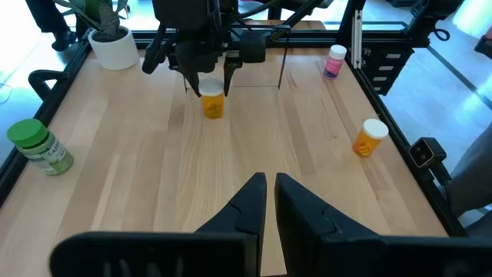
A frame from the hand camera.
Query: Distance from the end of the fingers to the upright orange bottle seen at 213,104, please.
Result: About 358 mm straight-line.
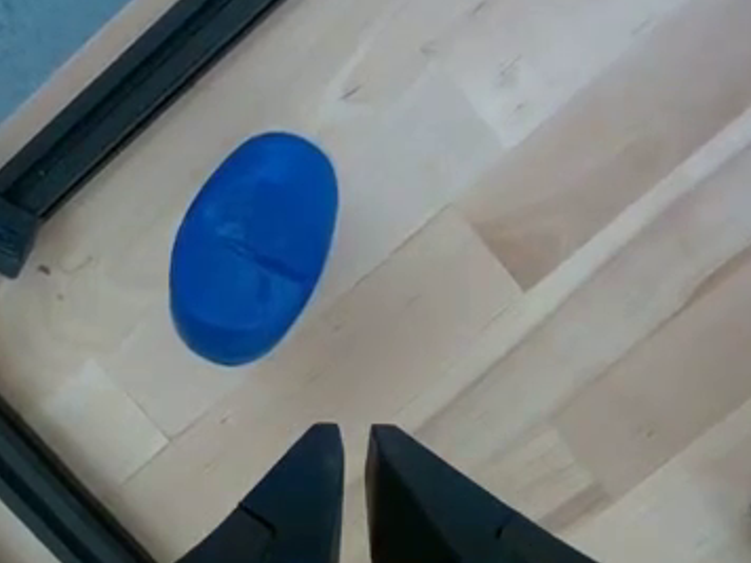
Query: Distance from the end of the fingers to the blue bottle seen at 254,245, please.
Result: About 85 mm straight-line.
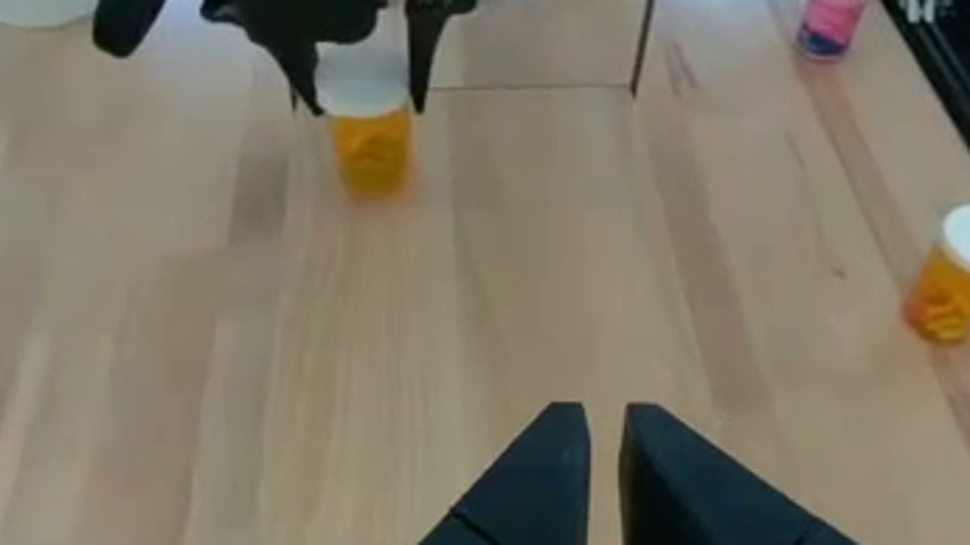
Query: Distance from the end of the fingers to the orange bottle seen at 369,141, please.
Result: About 369 mm straight-line.
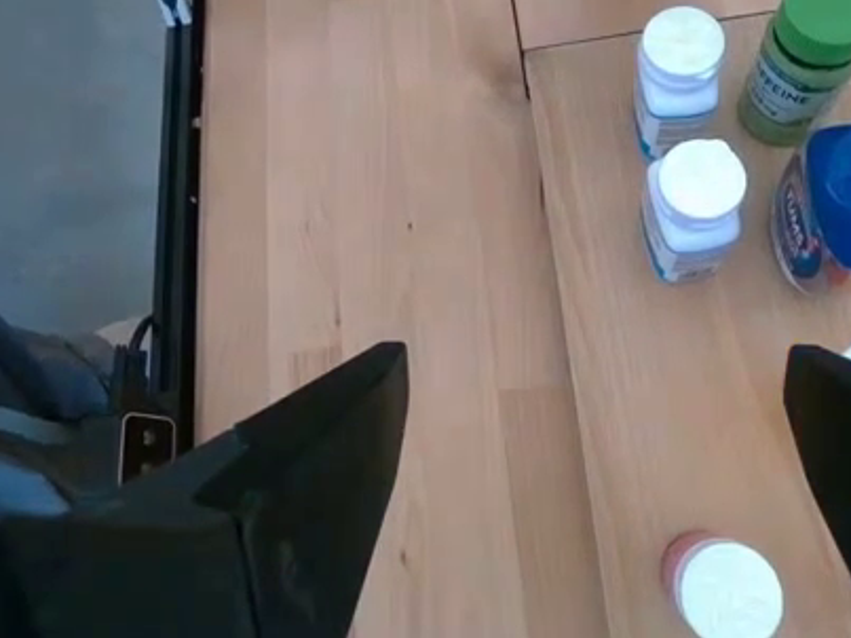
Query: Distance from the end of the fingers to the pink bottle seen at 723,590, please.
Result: About 196 mm straight-line.
